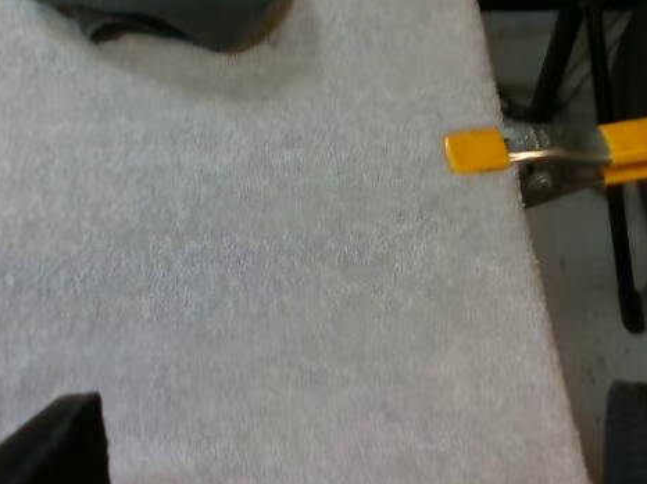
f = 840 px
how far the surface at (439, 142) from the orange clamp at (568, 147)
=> The distance is about 2.8 inches.
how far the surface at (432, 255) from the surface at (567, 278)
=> The distance is about 26.0 inches.
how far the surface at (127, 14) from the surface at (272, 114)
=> The distance is about 3.8 inches.
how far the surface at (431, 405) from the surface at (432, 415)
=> The distance is about 0.2 inches.
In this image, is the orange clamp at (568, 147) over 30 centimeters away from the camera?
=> yes
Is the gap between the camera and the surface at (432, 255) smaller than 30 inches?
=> yes
